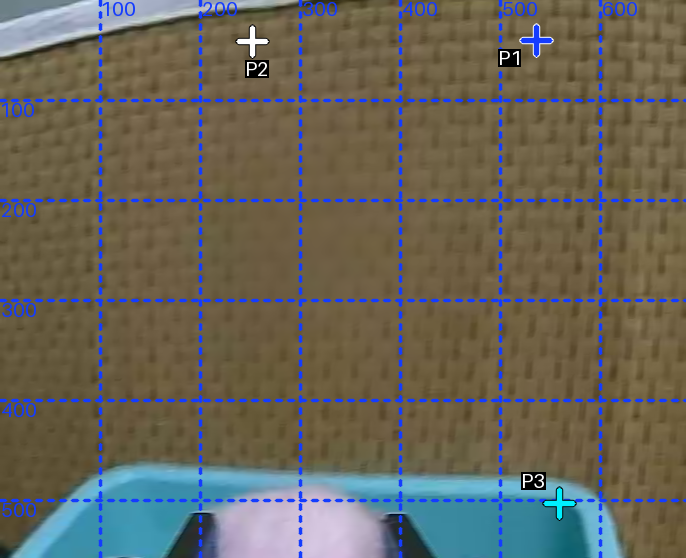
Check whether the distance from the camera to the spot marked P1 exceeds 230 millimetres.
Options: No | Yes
Yes
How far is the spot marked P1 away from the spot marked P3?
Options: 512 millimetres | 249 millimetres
249 millimetres
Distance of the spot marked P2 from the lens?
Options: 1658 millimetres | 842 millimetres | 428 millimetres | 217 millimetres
428 millimetres
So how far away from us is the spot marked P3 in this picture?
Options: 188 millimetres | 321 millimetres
321 millimetres
